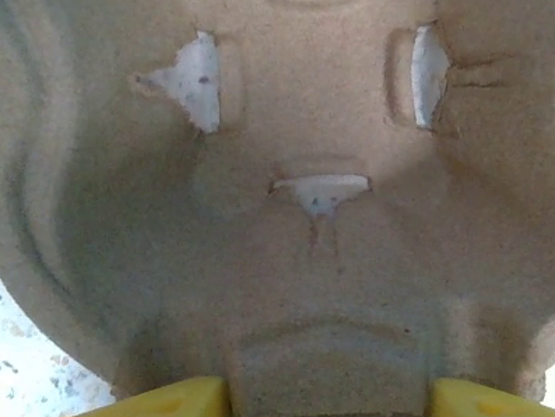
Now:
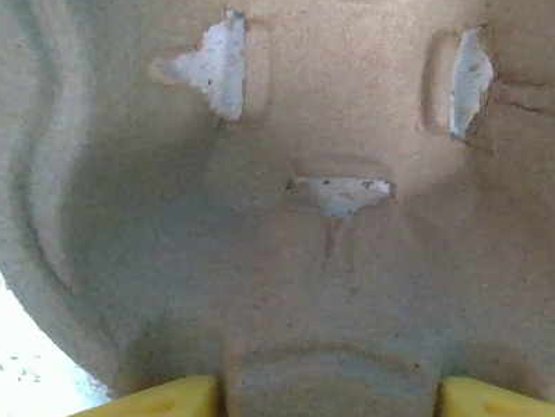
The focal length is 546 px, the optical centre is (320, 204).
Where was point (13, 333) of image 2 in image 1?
out of view
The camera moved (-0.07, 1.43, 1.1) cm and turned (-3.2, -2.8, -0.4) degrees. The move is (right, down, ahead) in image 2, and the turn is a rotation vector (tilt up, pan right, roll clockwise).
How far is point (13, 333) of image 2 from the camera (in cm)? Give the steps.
Match in image 1: out of view, so can't triangulate
Estimated depth ≈ 12.9 cm
